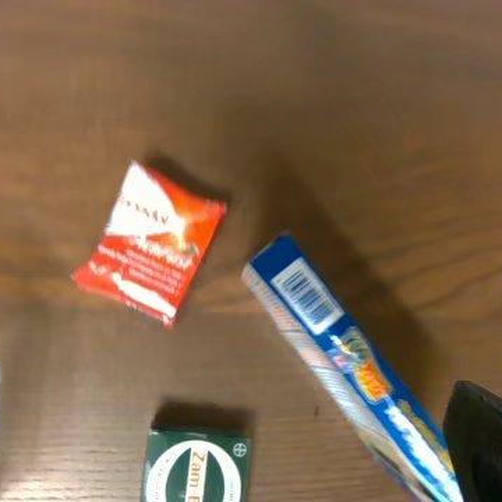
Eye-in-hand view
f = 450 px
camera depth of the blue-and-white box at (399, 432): 20.8 centimetres.
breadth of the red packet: 6.2 centimetres.
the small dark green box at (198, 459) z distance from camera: 27.2 centimetres.
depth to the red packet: 28.1 centimetres.
